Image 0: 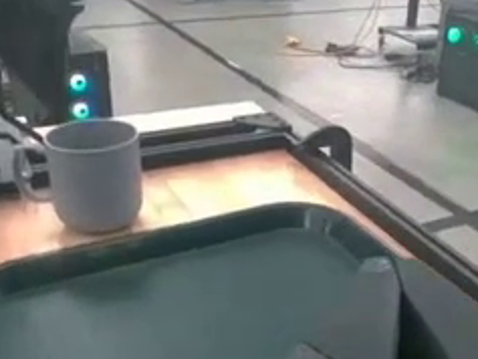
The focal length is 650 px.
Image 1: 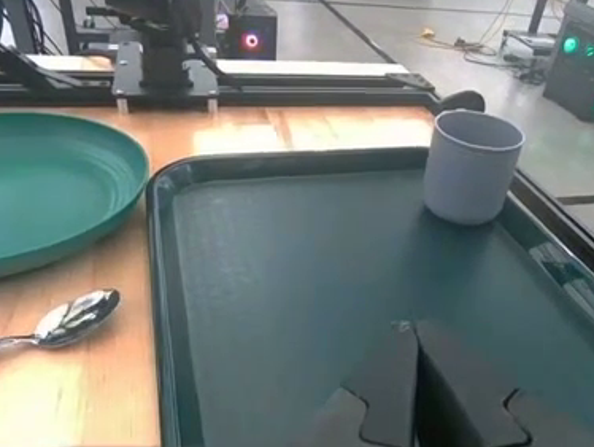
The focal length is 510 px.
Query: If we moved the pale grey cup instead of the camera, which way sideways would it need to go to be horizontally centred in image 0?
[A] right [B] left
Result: A
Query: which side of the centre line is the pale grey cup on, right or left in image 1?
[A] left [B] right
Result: B
